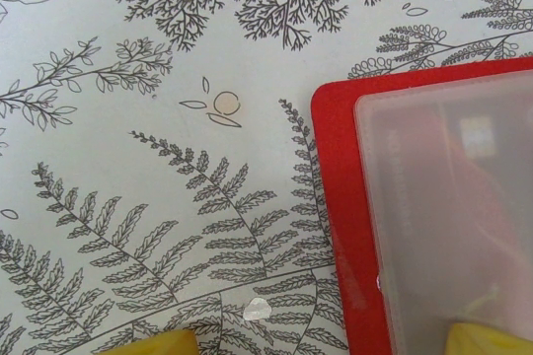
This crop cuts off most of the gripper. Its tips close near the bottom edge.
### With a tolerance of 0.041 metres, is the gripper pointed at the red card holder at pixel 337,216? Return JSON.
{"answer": true}

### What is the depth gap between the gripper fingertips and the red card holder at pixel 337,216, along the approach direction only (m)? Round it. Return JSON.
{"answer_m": 0.02}

